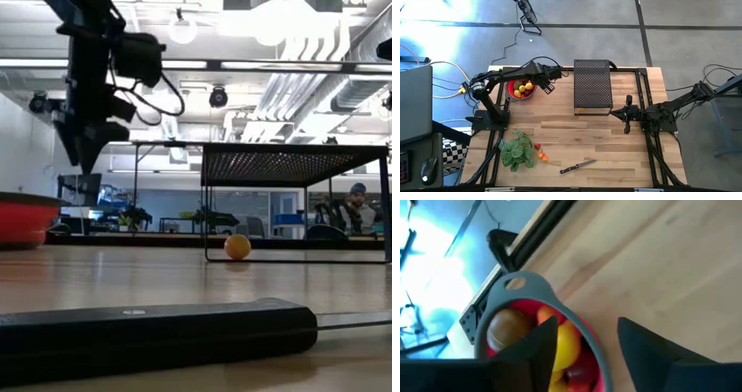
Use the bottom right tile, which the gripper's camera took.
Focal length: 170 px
Give me the in-plane correction for aiming the gripper at the brown kiwi at pixel <506, 328>. In inches, please. Number only. Positive means left and down.
[4, 2]
If the hand keeps moving straight where it points, how far until the fingertips are level with the brown kiwi at pixel <506, 328> (inches)? Number only.
3
